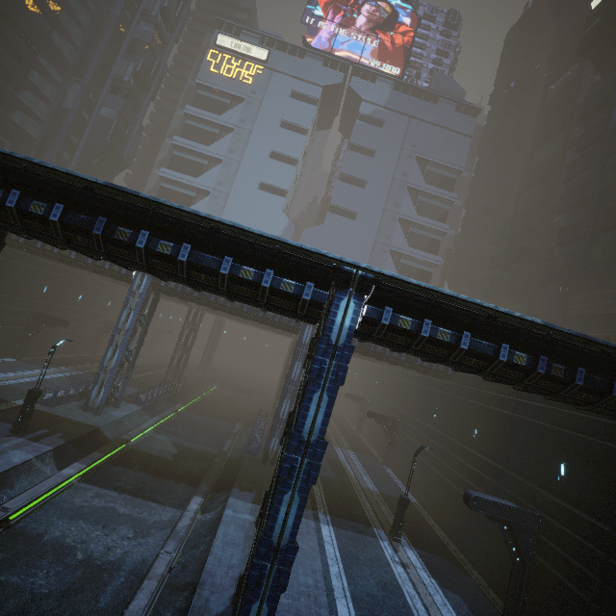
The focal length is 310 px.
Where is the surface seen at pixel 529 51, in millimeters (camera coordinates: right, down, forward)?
(42183, -48772, 58562)

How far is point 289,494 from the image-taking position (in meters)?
9.02

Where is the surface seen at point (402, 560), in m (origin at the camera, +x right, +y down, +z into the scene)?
(5.03, 13.41, 16.34)

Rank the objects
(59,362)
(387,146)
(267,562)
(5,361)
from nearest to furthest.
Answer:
(267,562), (5,361), (59,362), (387,146)

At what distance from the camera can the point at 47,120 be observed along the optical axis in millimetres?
42094

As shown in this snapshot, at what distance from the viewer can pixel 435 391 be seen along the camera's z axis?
27625 millimetres

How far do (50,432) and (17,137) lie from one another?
41815 millimetres

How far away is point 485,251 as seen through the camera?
176 feet

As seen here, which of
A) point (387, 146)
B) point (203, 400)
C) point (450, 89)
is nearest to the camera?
point (203, 400)

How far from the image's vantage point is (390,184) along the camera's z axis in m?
53.7

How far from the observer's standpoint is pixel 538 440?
1639 centimetres

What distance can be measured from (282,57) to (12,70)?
129 feet

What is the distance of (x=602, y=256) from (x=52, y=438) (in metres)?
45.2

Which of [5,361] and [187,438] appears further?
[5,361]

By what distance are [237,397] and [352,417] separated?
19.1 metres

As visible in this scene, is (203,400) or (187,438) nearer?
(187,438)

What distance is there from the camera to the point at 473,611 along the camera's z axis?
14.1 metres

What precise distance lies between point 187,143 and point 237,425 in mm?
46407

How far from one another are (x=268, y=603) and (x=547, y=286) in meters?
44.9

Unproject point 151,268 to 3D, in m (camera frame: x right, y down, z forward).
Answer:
(-5.17, -1.32, 10.17)

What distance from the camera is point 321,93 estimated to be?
186 feet

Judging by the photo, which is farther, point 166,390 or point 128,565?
point 166,390

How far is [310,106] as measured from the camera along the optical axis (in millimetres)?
54344
